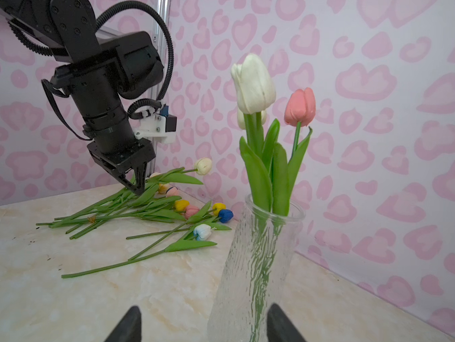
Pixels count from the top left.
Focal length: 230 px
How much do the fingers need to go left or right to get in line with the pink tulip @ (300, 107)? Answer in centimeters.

Right: 12.1 centimeters

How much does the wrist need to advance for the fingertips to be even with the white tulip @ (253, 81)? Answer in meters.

0.143 meters

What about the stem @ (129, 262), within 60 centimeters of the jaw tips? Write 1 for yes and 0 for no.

1

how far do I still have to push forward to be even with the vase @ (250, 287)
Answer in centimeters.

11.7 centimeters

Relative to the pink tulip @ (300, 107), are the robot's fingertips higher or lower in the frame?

Lower

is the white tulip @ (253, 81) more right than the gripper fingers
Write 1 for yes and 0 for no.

1

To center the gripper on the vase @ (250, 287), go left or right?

Right

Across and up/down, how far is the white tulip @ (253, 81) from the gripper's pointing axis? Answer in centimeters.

Right: 4.4 centimeters; up: 7.6 centimeters

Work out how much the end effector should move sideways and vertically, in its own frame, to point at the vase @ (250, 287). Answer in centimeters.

Right: 5.6 centimeters; down: 11.9 centimeters

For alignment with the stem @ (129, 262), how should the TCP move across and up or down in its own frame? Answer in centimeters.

Left: 13.2 centimeters; down: 21.4 centimeters

